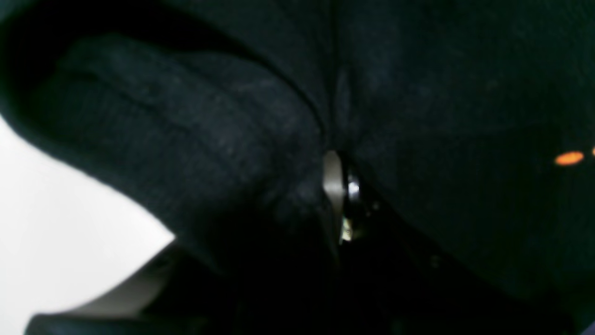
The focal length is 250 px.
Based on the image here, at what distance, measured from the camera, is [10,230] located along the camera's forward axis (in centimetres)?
14.9
